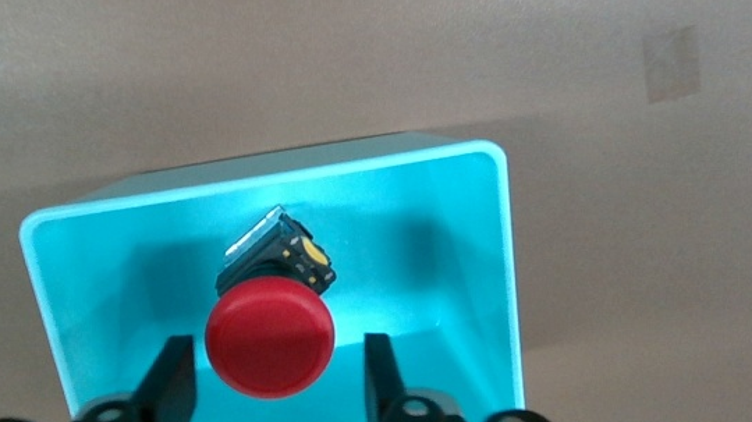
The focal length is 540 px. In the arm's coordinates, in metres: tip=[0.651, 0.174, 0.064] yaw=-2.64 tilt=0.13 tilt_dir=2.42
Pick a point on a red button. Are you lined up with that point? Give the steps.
Red button: at (269, 343)
Where the gripper would land: (279, 363)
Offset right in the image ≈ -0.002 m
Offset up in the image ≈ 0.010 m
Image right, in the arm's axes = (cos(yaw), sin(yaw)) = (cos(-2.64), sin(-2.64)) = (-0.877, -0.481)
Image up, in the arm's axes = (-sin(yaw), cos(yaw)) = (0.481, -0.877)
Move = offset right · image right + offset up · image up = -0.002 · (-0.877, -0.481) + 0.010 · (0.481, -0.877) = (0.007, -0.008) m
Target = tip + move = (0.651, 0.174) + (0.007, -0.008) = (0.658, 0.166) m
Distance to move = √(0.007² + (-0.008)²) = 0.011 m
Lined up (within 0.02 m)? 0.011 < 0.02, so yes
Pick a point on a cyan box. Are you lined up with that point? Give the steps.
Cyan box: at (475, 266)
Where the gripper would land: (279, 363)
Offset right in the image ≈ 0.070 m
Offset up in the image ≈ 0.017 m
Image right, in the arm's axes = (cos(yaw), sin(yaw)) = (cos(-2.64), sin(-2.64)) = (-0.877, -0.481)
Image up, in the arm's axes = (-sin(yaw), cos(yaw)) = (0.481, -0.877)
Move = offset right · image right + offset up · image up = 0.070 · (-0.877, -0.481) + 0.017 · (0.481, -0.877) = (-0.053, -0.049) m
Target = tip + move = (0.651, 0.174) + (-0.053, -0.049) = (0.598, 0.125) m
Distance to move = √((-0.053)² + (-0.049)²) = 0.072 m
Lined up (within 0.02 m)? 0.072 ≥ 0.02, so no
